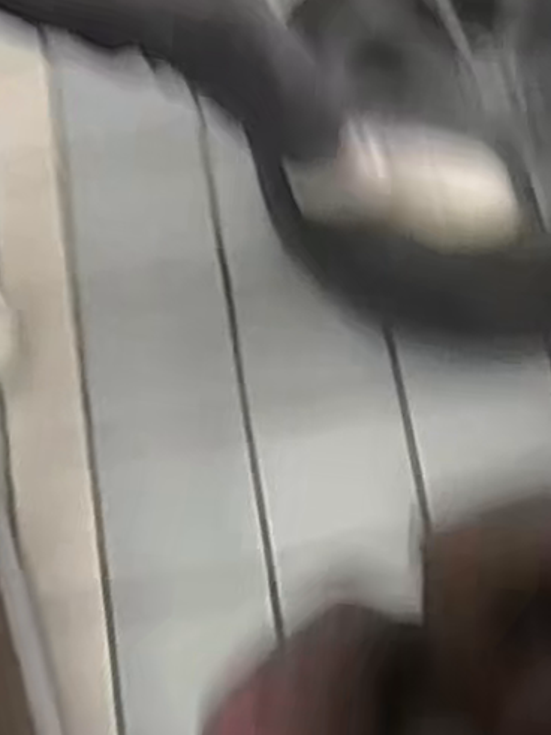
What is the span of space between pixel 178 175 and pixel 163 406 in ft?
1.08

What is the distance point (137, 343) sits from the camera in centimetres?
152.5

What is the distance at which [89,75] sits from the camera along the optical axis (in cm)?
157.7

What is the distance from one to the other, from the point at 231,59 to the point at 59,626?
791mm

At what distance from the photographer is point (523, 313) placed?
4.674 ft

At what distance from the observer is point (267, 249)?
5.046ft

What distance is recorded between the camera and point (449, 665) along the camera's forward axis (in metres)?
0.30

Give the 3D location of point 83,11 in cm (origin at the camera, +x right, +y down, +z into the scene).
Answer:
(-14.8, -27.4, 85.7)

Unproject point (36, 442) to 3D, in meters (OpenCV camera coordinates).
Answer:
(-0.312, 0.097, 1.497)

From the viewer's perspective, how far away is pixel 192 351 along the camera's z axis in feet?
4.98

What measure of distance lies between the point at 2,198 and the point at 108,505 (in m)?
0.48

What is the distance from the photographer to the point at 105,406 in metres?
1.51

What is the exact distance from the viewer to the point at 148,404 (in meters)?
1.51

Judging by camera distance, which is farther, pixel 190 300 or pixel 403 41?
pixel 190 300

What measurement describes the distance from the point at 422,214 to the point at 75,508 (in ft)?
1.93

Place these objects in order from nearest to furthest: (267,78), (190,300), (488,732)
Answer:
(488,732) < (267,78) < (190,300)

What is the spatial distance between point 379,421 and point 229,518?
0.23 metres

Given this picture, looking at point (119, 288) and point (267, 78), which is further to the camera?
point (119, 288)

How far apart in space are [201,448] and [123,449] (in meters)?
0.10

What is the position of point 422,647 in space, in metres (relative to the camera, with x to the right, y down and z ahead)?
(0.040, 0.076, 0.304)

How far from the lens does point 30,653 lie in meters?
1.35

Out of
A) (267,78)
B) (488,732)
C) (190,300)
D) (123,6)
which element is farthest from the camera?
(190,300)
